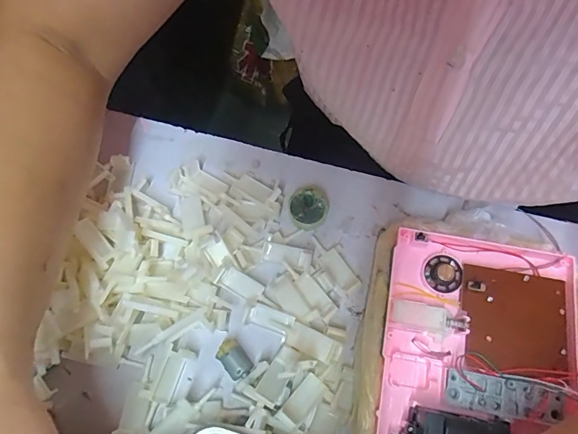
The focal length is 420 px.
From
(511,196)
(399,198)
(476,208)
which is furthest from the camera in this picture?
(399,198)

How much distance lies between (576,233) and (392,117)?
0.202m

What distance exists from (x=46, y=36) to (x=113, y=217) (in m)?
0.137

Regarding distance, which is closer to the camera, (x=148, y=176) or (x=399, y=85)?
(x=399, y=85)

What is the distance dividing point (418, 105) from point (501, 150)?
0.063m

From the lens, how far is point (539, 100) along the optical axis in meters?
0.239

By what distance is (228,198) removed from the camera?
1.223 ft

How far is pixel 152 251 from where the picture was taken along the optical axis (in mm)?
349

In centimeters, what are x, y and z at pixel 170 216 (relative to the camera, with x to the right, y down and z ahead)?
(-10.1, -0.1, 36.6)

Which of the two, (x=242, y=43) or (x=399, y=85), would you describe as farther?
(x=242, y=43)

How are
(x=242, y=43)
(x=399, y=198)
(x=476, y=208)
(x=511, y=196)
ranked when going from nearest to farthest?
(x=511, y=196)
(x=476, y=208)
(x=399, y=198)
(x=242, y=43)

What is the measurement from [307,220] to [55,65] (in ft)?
0.685

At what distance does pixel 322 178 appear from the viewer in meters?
0.378

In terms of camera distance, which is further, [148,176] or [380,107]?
[148,176]

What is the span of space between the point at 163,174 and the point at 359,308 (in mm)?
211

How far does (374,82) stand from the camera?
0.913 feet

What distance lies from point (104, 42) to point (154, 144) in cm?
12.3

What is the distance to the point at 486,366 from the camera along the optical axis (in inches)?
11.32

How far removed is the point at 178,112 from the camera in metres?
1.050

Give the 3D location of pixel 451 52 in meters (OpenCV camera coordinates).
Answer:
(0.102, -0.103, 0.259)

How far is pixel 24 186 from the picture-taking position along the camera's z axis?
252mm

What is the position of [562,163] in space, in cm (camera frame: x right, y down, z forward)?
(16.3, -3.2, 24.4)

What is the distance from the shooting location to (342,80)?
0.276m
